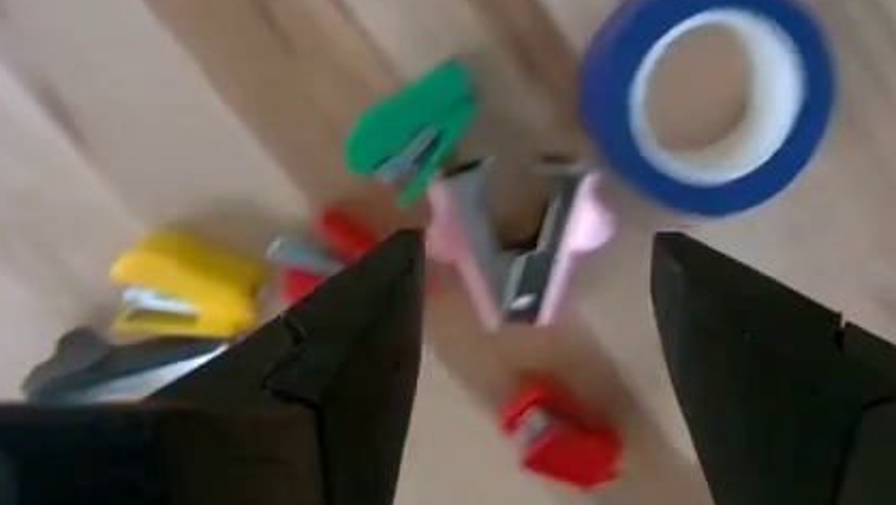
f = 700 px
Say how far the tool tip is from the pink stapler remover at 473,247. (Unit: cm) 8.2
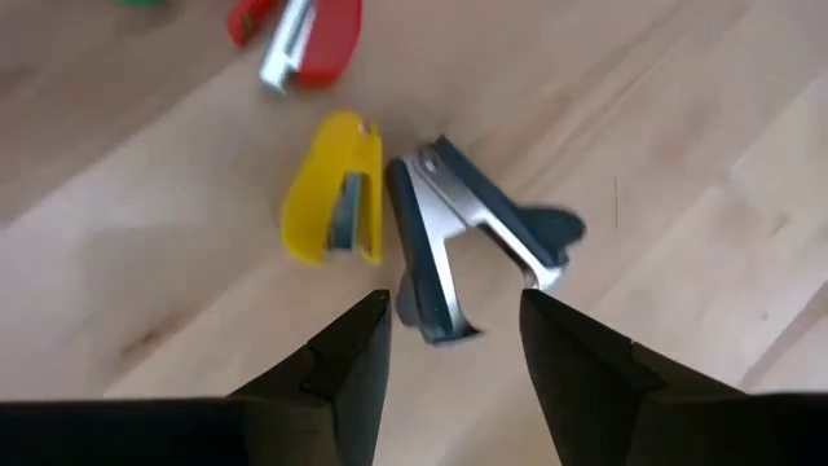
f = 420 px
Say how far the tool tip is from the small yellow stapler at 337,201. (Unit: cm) 4.2
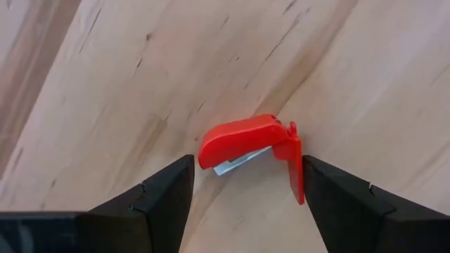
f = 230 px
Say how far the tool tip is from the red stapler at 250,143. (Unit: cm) 1.8
